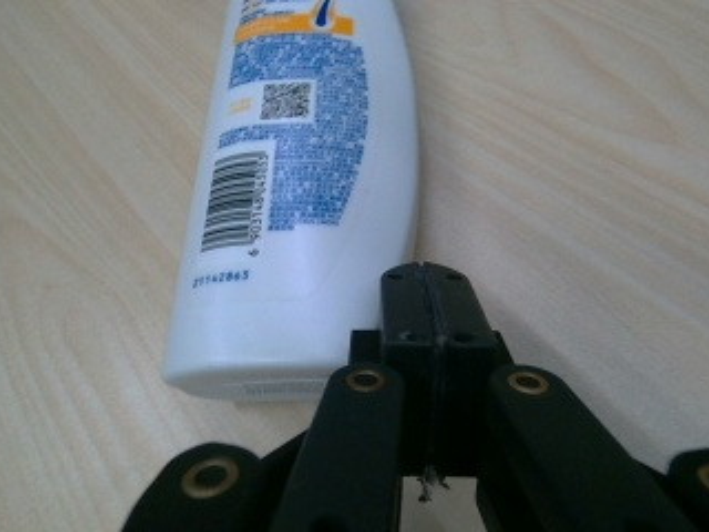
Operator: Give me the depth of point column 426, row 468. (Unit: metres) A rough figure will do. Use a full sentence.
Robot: From where the picture was taken, point column 426, row 468 is about 0.08 m away.
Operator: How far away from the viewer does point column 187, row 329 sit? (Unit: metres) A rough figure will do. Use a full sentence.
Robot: Point column 187, row 329 appears at a camera distance of 0.12 m.
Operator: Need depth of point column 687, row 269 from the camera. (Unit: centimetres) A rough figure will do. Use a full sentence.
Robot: The z-distance from the camera to point column 687, row 269 is 12 cm.
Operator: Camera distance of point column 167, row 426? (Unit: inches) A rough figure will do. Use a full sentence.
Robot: From the viewpoint of this photo, point column 167, row 426 is 5 in away.
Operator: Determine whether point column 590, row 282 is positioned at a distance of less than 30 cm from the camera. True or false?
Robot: true
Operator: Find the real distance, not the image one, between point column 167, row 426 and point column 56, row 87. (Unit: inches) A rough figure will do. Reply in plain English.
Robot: Straight-line distance, point column 167, row 426 to point column 56, row 87: 6 in.
